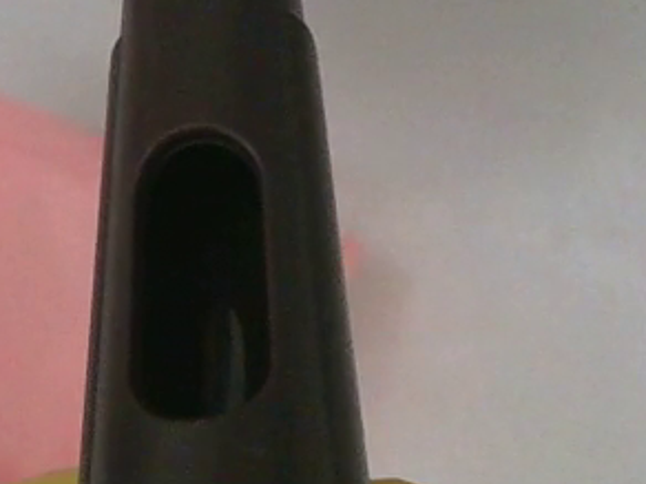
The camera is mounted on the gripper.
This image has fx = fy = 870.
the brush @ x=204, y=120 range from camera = 7.9cm
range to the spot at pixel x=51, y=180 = 27.0cm
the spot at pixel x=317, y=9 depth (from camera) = 29.8cm
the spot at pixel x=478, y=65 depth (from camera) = 28.1cm
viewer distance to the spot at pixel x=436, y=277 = 27.7cm
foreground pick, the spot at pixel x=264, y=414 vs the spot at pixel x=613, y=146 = The spot at pixel x=264, y=414
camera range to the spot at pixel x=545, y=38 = 27.7cm
